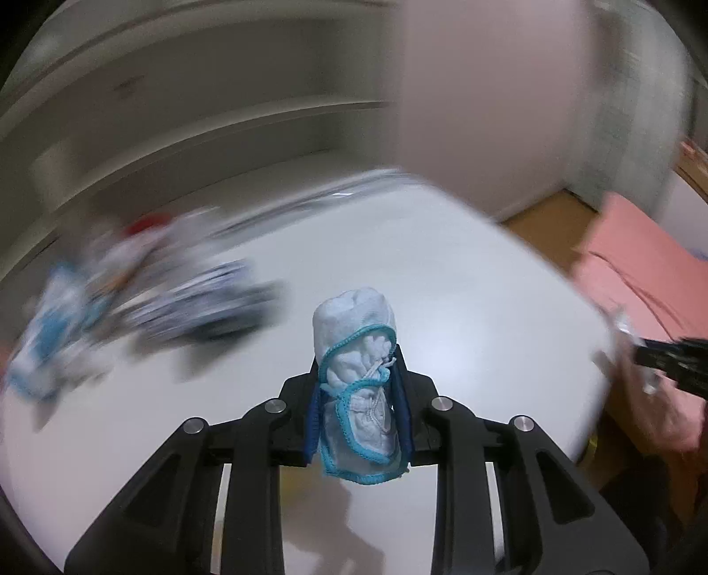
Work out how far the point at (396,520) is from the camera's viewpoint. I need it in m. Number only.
0.12
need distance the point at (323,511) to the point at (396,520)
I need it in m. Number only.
0.05
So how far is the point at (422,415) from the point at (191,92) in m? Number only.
0.48
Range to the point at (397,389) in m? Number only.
0.09
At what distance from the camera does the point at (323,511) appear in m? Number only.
0.13
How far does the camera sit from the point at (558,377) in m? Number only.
0.19
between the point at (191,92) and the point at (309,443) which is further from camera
point at (191,92)
